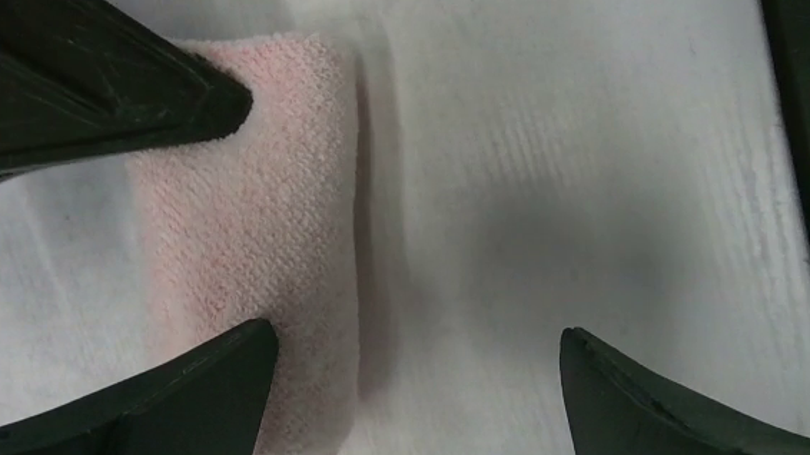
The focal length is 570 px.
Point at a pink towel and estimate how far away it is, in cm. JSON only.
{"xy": [246, 213], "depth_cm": 15.4}
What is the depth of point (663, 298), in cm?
16.4
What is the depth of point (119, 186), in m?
0.230
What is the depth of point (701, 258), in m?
0.158
